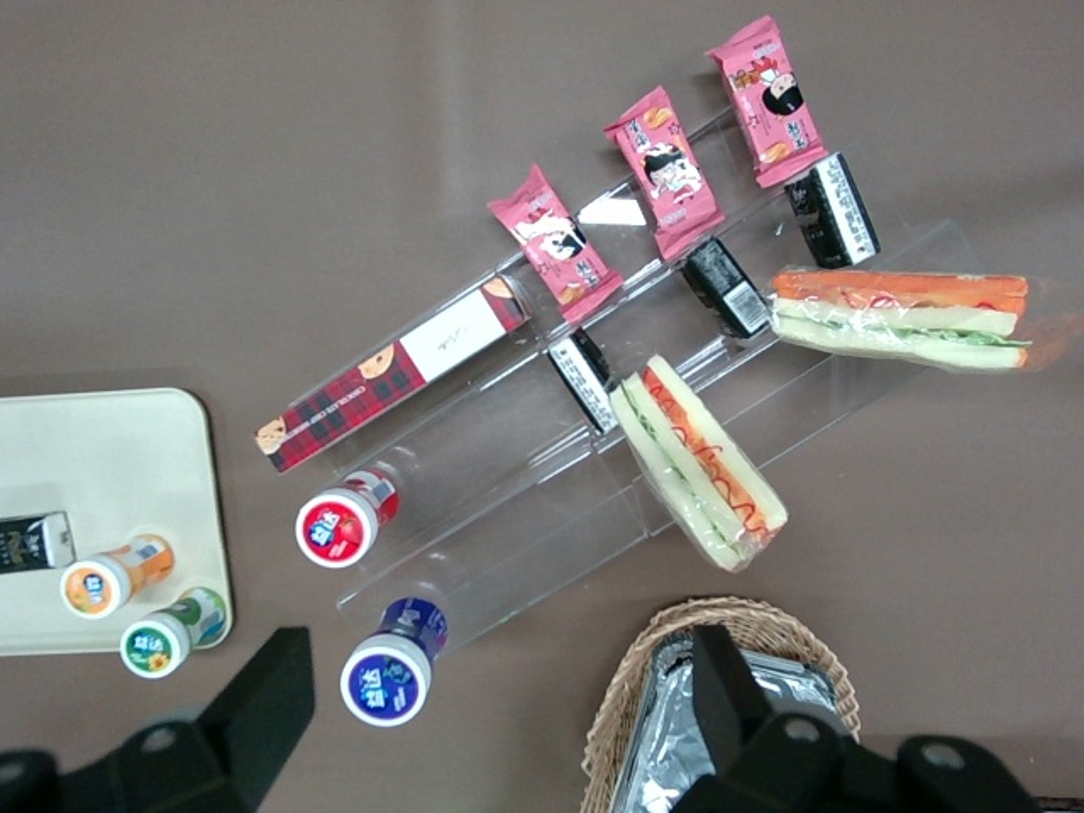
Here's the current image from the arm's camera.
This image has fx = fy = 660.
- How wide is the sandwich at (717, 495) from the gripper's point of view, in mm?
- A grasp on the sandwich at (717, 495) requires a jaw opening of about 55 millimeters.
